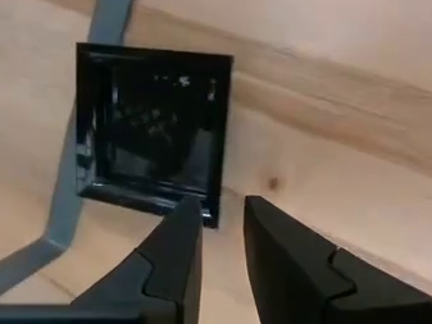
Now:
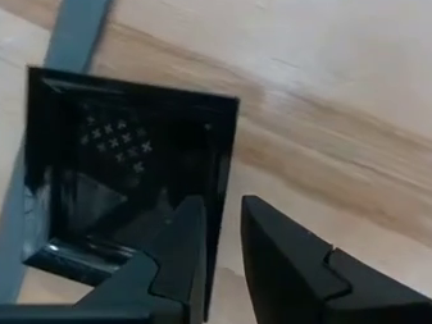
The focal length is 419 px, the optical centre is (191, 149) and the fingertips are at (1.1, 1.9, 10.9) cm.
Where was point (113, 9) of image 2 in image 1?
out of view
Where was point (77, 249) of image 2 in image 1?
[119, 185]
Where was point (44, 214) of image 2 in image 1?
[91, 157]
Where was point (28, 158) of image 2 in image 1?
[78, 116]
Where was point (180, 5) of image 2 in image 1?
out of view
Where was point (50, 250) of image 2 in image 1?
[98, 186]
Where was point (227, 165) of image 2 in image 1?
[226, 109]
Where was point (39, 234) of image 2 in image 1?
[88, 174]
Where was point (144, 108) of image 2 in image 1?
[162, 69]
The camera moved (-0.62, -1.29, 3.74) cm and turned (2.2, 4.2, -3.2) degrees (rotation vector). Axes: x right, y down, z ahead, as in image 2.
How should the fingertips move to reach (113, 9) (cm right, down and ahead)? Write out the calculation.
In image 1: out of view, so can't triangulate
Estimated depth ≈ 12.5 cm
Right of the camera = (x − centre x) × depth ÷ focal length = (113 − 191) × 12.5 ÷ 419 = -2.3 cm
Down from the camera = (y − centre y) × depth ÷ focal length = (9 − 149) × 12.5 ÷ 419 = -4.2 cm
Offset = (right, down, depth) − fingertips = (-2.3, -4.2, 12.5) − (1.1, 1.9, 10.9) = (-3.4, -6.1, 1.6) cm
Is that point where the fingertips would close? no
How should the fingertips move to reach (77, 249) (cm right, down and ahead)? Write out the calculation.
In image 1: (119, 185)
Lens distortion: small
With the camera's turn undone = (119, 185) rotated by (-2.2, -4.2, 3.2) degrees = (84, 197)
Parallax in y = 197 − 249 = -52 px
Pixels from centre = 197 − 149 = 48 px
Depth = (focal length × move down − pixels from centre × move ahead) ÷ parallax = (419 × (-1.29) − 48 × 3.74) ÷ (-52) = (-540.51 − 179.52) ÷ (-52) = -720.03 ÷ (-52) = 13.8 cm
Right of the camera = (x − centre x) × depth ÷ focal length = (77 − 191) × 13.8 ÷ 419 = -3.8 cm
Down from the camera = (y − centre y) × depth ÷ focal length = (249 − 149) × 13.8 ÷ 419 = 3.3 cm
Offset = (right, down, depth) − fingertips = (-3.8, 3.3, 13.8) − (1.1, 1.9, 10.9) = (-4.9, 1.4, 2.9) cm
Is that point where the fingertips would close? no
